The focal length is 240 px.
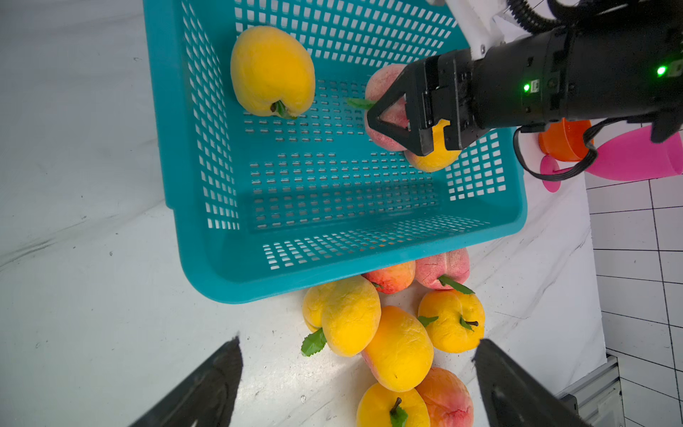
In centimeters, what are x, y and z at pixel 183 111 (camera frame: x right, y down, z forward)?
(-10.4, -5.9, 14.8)

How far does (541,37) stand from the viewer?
15.4 cm

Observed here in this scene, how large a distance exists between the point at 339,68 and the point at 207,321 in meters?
0.308

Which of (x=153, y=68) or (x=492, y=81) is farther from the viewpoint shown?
(x=492, y=81)

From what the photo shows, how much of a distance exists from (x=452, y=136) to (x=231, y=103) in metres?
0.220

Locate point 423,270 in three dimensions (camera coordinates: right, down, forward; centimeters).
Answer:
(8.7, 6.3, 28.6)

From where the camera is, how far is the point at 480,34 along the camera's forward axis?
177 mm

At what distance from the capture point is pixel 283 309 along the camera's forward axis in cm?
26.2

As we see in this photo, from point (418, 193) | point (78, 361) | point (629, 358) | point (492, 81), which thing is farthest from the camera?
point (629, 358)

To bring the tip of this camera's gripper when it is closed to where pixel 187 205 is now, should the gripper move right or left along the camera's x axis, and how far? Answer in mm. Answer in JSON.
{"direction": "left", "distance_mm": 100}

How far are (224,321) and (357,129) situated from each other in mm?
257

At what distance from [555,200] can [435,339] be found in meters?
0.430

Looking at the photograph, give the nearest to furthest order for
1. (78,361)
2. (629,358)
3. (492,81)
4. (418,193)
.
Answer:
(492,81), (78,361), (418,193), (629,358)

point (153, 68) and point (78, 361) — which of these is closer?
point (153, 68)

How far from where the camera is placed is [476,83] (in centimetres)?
17.9

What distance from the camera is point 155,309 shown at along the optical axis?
0.215 metres

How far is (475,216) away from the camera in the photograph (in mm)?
308

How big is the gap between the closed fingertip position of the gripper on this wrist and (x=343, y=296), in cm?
12.6

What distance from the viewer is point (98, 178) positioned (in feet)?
0.679

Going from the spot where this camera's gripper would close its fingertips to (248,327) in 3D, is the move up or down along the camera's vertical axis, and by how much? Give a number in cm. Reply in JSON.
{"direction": "down", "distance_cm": 5.8}

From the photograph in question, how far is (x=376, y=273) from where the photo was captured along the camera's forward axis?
251mm

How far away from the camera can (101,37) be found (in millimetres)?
216

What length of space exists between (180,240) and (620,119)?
0.270 meters

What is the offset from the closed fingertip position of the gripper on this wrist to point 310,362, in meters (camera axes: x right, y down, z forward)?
(-0.046, 0.105, 0.173)

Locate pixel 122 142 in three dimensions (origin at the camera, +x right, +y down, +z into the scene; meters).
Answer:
(-0.206, -0.061, 0.216)

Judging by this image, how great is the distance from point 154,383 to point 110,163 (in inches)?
7.32

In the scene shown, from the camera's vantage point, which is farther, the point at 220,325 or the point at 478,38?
the point at 220,325
